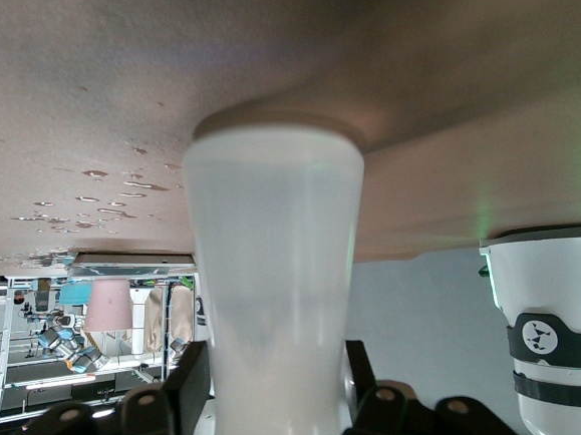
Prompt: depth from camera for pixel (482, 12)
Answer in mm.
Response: Approximately 79 mm.

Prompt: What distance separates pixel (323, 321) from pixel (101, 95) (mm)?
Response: Approximately 98 mm.

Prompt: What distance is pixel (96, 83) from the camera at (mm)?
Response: Approximately 107 mm.

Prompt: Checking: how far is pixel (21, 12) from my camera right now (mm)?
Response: Approximately 79 mm.

